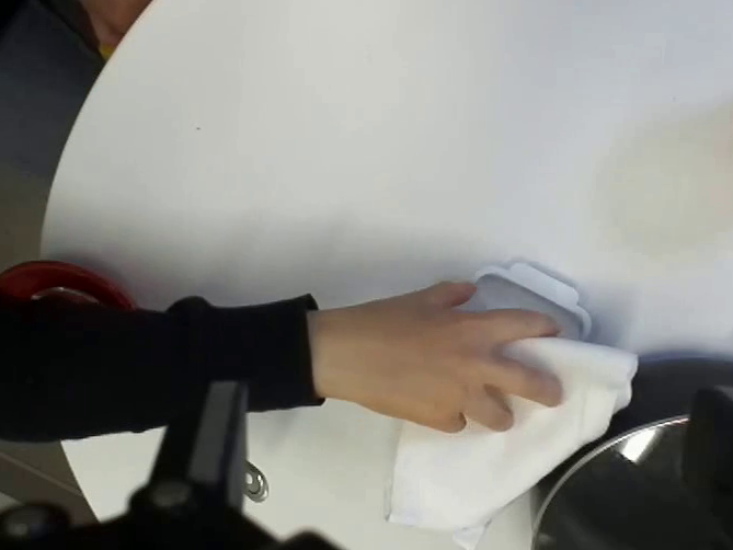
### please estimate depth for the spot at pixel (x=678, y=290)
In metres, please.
about 0.638 metres

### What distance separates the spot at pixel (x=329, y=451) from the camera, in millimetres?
about 751 millimetres

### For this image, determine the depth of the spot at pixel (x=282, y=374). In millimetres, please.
about 511 millimetres

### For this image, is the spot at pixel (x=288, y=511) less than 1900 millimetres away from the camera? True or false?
true

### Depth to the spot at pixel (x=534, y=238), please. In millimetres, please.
about 640 millimetres

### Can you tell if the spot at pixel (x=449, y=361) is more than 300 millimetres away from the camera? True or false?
true

